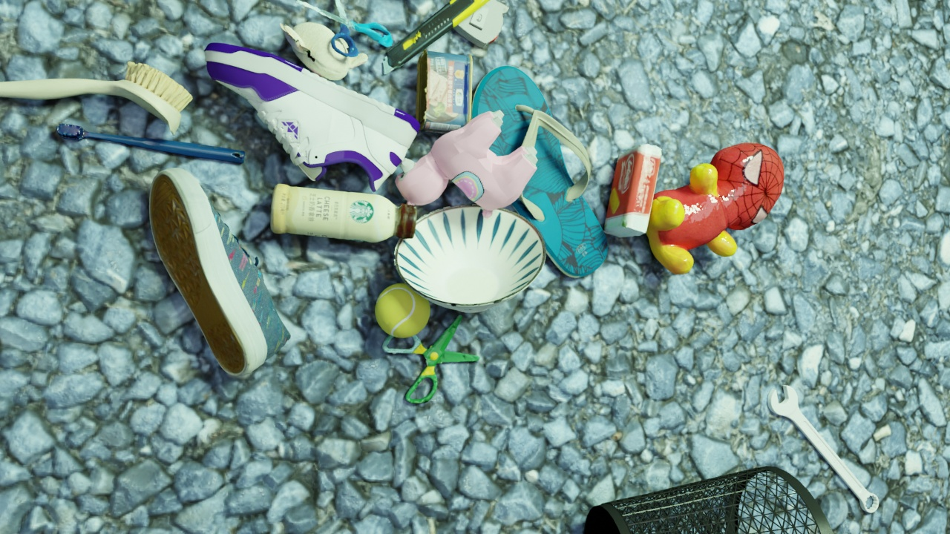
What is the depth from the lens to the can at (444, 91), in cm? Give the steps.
Edges: (443, 53), (443, 132)
Real size parallel to the image plane ≈ 9.8 cm
Size in the image = 132 - 53 = 79 px
Focal length ≈ 680 px
Distance = focal length × real size / size in the image = 680 × 9.8 / 79 = 84.4 cm
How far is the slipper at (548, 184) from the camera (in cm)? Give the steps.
Edges: (499, 66), (587, 275)
Real size parallel to the image plane ≈ 29.1 cm
Size in the image = √((587 - 499)² + (275 - 66)²) = 227 px
Distance = focal length × real size / size in the image = 680 × 29.1 / 227 = 87.2 cm
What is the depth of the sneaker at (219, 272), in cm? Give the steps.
Edges: (158, 173), (264, 362)
Real size parallel to the image plane ≈ 23.9 cm
Size in the image = √((264 - 158)² + (362 - 173)²) = 217 px
Distance = focal length × real size / size in the image = 680 × 23.9 / 217 = 74.9 cm
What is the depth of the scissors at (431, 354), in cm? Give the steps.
Edges: (382, 348), (462, 315)
Real size parallel to the image plane ≈ 10.7 cm
Size in the image = √((462 - 382)² + (348 - 315)²) = 87 px
Distance = focal length × real size / size in the image = 680 × 10.7 / 87 = 83.6 cm
